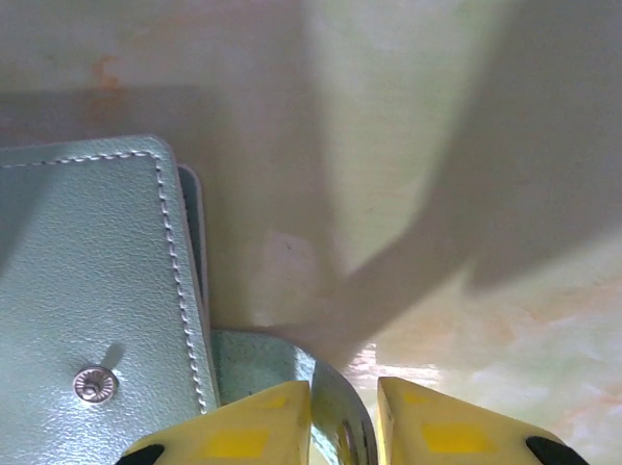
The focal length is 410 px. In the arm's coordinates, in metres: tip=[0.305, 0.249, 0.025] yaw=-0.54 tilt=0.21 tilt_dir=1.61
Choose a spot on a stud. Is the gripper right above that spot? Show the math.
Stud: at (94, 383)
Spot straight below the gripper: (344, 398)
Gap right in the picture ≈ -0.055 m
Gap up in the picture ≈ 0.007 m
Picture right, in the arm's axes = (cos(yaw), sin(yaw)) = (cos(-0.54), sin(-0.54)) = (0.858, -0.514)
Picture up, in the arm's axes = (-sin(yaw), cos(yaw)) = (0.514, 0.858)
Move = gap right × picture right + gap up × picture up = -0.055 × (0.858, -0.514) + 0.007 × (0.514, 0.858) = (-0.044, 0.034) m
Goal = tip + move = (0.305, 0.249) + (-0.044, 0.034) = (0.261, 0.283) m
Distance to move = √((-0.044)² + 0.034²) = 0.056 m
Lined up (within 0.02 m)? 0.056 ≥ 0.02, so no
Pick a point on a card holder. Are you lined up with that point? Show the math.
Card holder: at (94, 270)
Spot straight below the gripper: (344, 398)
Gap right in the picture ≈ -0.051 m
Gap up in the picture ≈ 0.032 m
Picture right, in the arm's axes = (cos(yaw), sin(yaw)) = (cos(-0.54), sin(-0.54)) = (0.858, -0.514)
Picture up, in the arm's axes = (-sin(yaw), cos(yaw)) = (0.514, 0.858)
Move = gap right × picture right + gap up × picture up = -0.051 × (0.858, -0.514) + 0.032 × (0.514, 0.858) = (-0.027, 0.054) m
Goal = tip + move = (0.305, 0.249) + (-0.027, 0.054) = (0.278, 0.303) m
Distance to move = √((-0.027)² + 0.054²) = 0.060 m
Lined up (within 0.02 m)? 0.060 ≥ 0.02, so no
